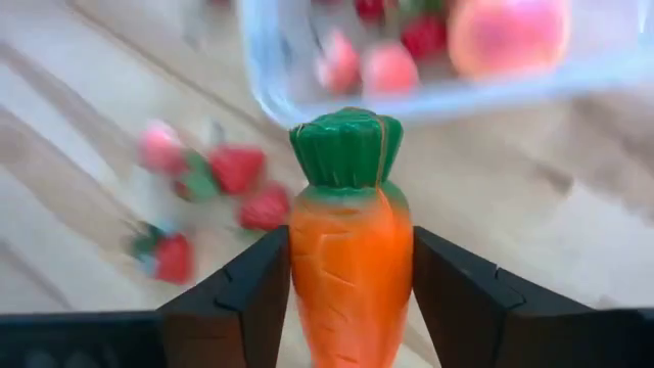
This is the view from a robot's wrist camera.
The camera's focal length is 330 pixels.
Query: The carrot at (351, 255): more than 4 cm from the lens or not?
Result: yep
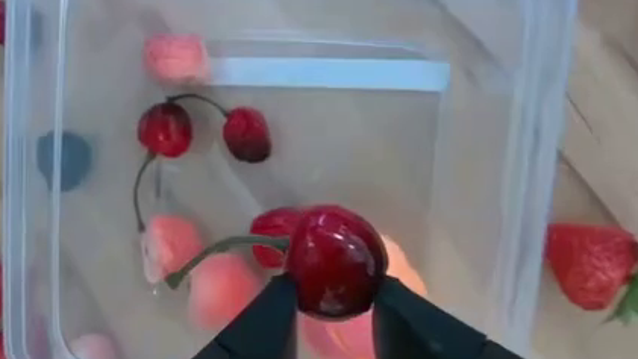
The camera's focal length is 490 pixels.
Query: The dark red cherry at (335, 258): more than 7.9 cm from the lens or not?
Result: yep
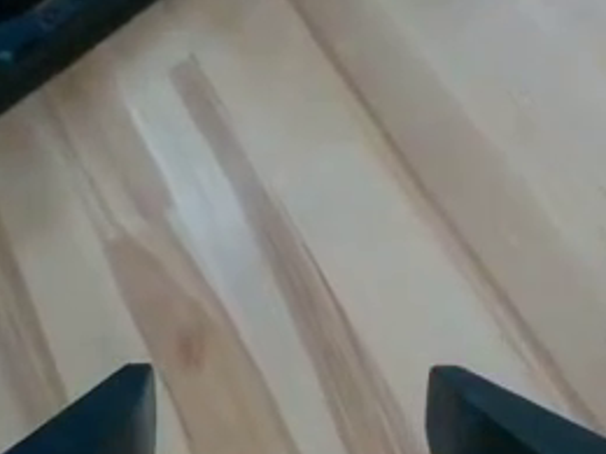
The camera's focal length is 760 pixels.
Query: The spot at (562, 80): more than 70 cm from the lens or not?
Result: nope
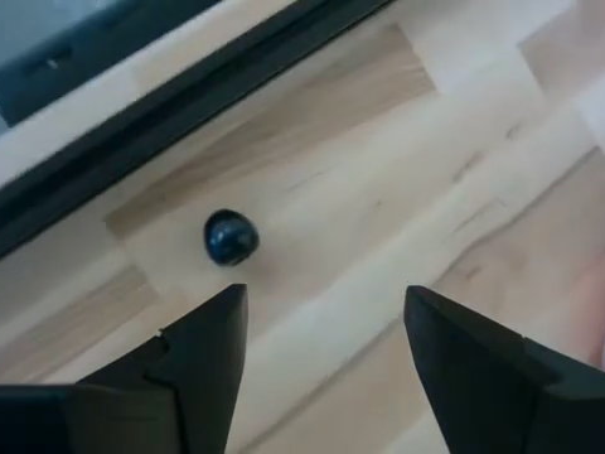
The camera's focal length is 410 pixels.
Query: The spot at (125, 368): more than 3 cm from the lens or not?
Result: yep
